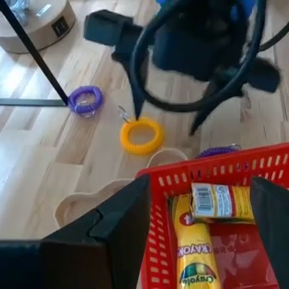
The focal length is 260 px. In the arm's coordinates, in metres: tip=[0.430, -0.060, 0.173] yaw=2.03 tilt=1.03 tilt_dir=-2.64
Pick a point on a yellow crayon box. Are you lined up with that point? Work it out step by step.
Yellow crayon box: pixel (194, 257)
Where the gripper would land if lowered vertically: (201, 262)
Gap right in the picture ≈ -0.005 m
Gap up in the picture ≈ 0.005 m
Picture right, in the arm's axes = (cos(yaw), sin(yaw)) = (cos(2.03), sin(2.03)) = (-0.443, 0.896)
Picture up, in the arm's axes = (-sin(yaw), cos(yaw)) = (-0.896, -0.443)
Move = gap right * picture right + gap up * picture up = -0.005 * (-0.443, 0.896) + 0.005 * (-0.896, -0.443) = (-0.002, -0.007) m
Goal = tip + move = (0.430, -0.060) + (-0.002, -0.007) = (0.428, -0.067) m
Distance to move = sqrt((-0.002)^2 + (-0.007)^2) = 0.007 m
Lined up (within 0.02 m)? 0.007 < 0.02, so yes
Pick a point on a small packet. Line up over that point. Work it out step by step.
Small packet: pixel (219, 200)
Where the gripper would land if lowered vertically: (201, 262)
Gap right in the picture ≈ 0.017 m
Gap up in the picture ≈ 0.048 m
Picture right, in the arm's axes = (cos(yaw), sin(yaw)) = (cos(2.03), sin(2.03)) = (-0.443, 0.896)
Picture up, in the arm's axes = (-sin(yaw), cos(yaw)) = (-0.896, -0.443)
Move = gap right * picture right + gap up * picture up = 0.017 * (-0.443, 0.896) + 0.048 * (-0.896, -0.443) = (-0.051, -0.006) m
Goal = tip + move = (0.430, -0.060) + (-0.051, -0.006) = (0.379, -0.066) m
Distance to move = sqrt((-0.051)^2 + (-0.006)^2) = 0.051 m
Lined up already (within 0.02 m)? 0.051 >= 0.02, so no
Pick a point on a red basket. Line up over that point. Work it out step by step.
Red basket: pixel (243, 255)
Where the gripper would land if lowered vertically: (201, 262)
Gap right in the picture ≈ 0.037 m
Gap up in the picture ≈ 0.015 m
Picture right, in the arm's axes = (cos(yaw), sin(yaw)) = (cos(2.03), sin(2.03)) = (-0.443, 0.896)
Picture up, in the arm's axes = (-sin(yaw), cos(yaw)) = (-0.896, -0.443)
Move = gap right * picture right + gap up * picture up = 0.037 * (-0.443, 0.896) + 0.015 * (-0.896, -0.443) = (-0.030, 0.027) m
Goal = tip + move = (0.430, -0.060) + (-0.030, 0.027) = (0.400, -0.033) m
Distance to move = sqrt((-0.030)^2 + 0.027^2) = 0.040 m
Lined up already (within 0.02 m)? 0.040 >= 0.02, so no
